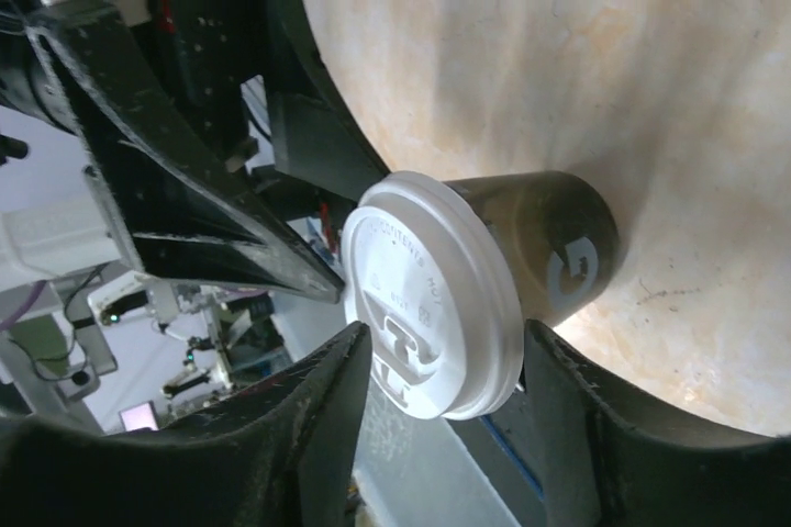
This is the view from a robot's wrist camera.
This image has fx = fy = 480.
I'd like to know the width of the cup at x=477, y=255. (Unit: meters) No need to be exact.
approximately 0.11 meters
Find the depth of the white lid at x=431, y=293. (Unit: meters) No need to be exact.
approximately 0.15 meters
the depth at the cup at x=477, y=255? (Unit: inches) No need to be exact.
approximately 6 inches
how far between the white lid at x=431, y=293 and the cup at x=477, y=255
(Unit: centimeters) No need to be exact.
approximately 2 centimeters
